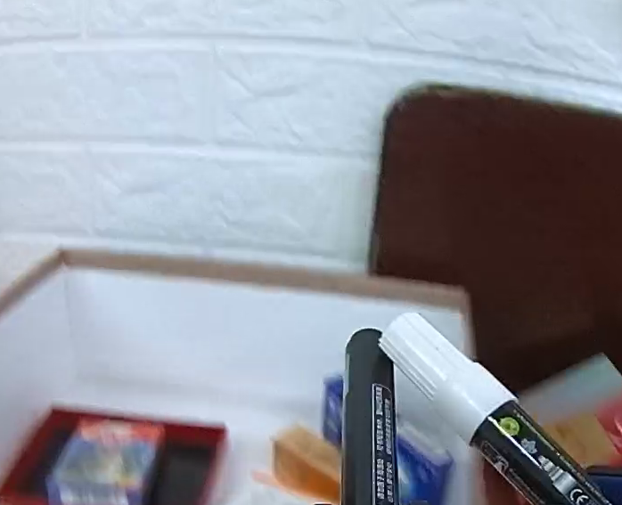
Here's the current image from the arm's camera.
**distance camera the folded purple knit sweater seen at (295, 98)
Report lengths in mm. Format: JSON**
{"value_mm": null}

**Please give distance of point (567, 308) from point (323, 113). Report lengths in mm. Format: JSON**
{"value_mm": 217}

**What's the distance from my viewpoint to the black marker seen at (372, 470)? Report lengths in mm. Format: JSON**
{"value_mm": 139}

